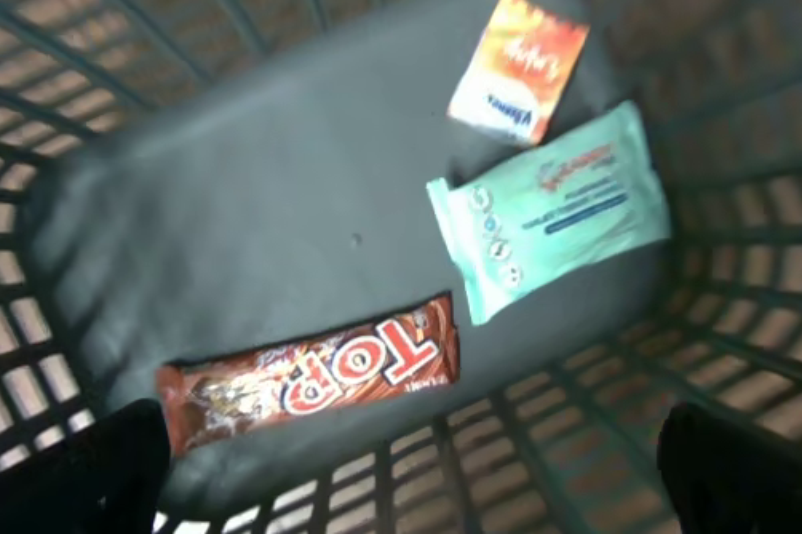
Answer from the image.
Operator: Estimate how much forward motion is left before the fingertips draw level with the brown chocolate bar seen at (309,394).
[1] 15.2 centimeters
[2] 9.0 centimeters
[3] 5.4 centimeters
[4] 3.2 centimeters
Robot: 1
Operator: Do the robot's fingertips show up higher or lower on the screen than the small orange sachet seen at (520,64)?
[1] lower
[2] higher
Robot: 1
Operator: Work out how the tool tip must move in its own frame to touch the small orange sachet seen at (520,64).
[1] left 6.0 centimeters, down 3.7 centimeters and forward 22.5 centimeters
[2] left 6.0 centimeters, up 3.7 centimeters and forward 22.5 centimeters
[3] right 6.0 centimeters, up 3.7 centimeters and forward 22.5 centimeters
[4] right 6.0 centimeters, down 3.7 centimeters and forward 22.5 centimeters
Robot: 3
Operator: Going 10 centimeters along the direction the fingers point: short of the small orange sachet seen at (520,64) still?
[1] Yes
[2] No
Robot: 1
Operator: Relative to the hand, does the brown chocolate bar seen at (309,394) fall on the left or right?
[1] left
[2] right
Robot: 1
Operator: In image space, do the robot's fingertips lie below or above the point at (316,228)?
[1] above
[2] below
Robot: 2
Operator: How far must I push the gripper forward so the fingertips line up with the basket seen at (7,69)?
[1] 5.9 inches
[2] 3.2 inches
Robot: 1
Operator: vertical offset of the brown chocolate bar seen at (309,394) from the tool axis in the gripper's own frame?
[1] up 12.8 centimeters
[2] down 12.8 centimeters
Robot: 2
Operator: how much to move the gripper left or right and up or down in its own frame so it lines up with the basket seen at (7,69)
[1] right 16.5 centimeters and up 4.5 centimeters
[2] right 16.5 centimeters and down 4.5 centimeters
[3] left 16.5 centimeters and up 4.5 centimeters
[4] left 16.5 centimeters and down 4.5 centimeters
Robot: 3
